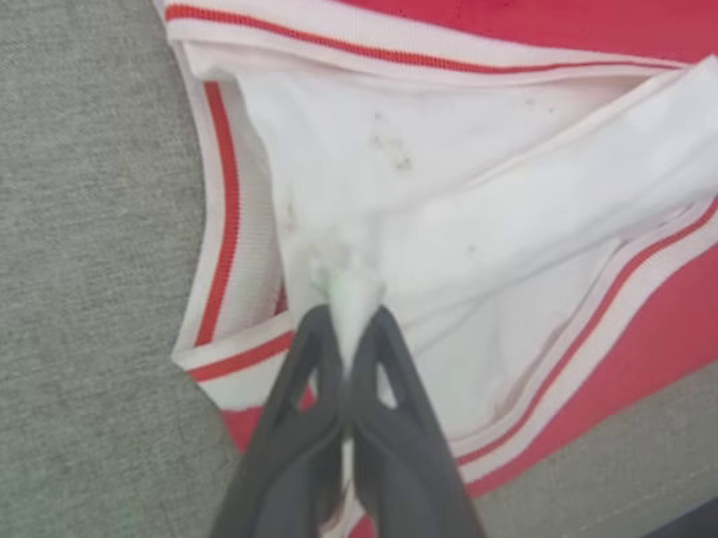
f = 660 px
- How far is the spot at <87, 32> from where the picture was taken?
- roughly 16.0 centimeters
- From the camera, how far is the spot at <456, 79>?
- roughly 17.7 centimeters
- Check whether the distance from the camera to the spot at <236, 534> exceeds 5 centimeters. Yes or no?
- yes
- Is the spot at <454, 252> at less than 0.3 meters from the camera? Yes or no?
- yes
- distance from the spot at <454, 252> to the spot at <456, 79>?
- roughly 5.4 centimeters
